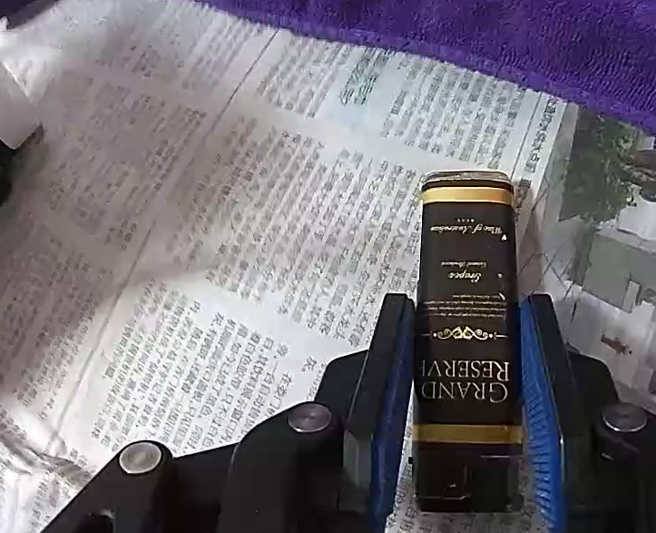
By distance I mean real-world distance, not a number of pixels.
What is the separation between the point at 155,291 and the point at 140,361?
20 mm

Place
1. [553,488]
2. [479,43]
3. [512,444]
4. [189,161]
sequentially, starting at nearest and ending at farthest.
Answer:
[553,488] → [512,444] → [479,43] → [189,161]

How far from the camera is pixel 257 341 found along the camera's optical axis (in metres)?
0.141

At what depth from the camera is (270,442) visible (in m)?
0.081

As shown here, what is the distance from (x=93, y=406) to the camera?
5.77 inches

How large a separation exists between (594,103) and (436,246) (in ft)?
0.195

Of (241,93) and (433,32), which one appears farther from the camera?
(241,93)

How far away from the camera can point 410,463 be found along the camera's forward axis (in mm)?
120

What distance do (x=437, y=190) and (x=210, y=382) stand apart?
0.075 metres

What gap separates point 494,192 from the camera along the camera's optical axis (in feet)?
0.411

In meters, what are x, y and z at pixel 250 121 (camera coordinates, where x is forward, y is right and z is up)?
(0.165, -0.024, 0.043)

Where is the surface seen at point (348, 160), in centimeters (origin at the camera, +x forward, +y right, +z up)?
(15.0, 0.5, 2.9)

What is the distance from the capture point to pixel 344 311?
0.137m

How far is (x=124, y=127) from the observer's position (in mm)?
180

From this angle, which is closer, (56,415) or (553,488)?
(553,488)

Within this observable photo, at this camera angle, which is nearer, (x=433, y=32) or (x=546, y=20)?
(x=546, y=20)

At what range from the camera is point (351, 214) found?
145 millimetres

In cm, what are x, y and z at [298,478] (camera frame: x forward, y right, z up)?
(7.6, -0.5, -3.0)

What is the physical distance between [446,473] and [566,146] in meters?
0.087

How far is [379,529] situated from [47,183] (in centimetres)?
16.5

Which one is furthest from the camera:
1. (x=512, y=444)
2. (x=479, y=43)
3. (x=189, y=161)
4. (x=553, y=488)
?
(x=189, y=161)

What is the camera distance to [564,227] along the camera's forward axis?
0.418ft
